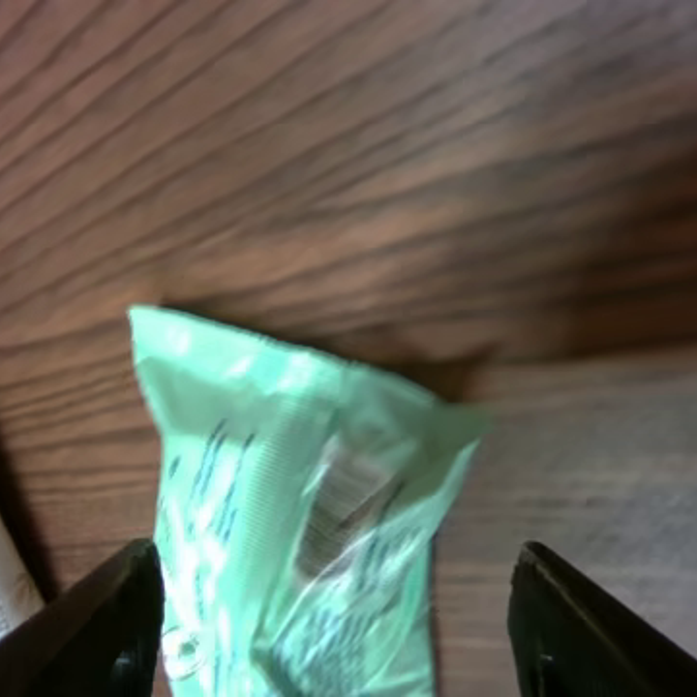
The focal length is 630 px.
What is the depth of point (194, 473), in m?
0.13
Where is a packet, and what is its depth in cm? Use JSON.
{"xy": [320, 454], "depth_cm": 12.4}
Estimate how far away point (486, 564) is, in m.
0.14
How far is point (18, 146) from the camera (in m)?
0.16
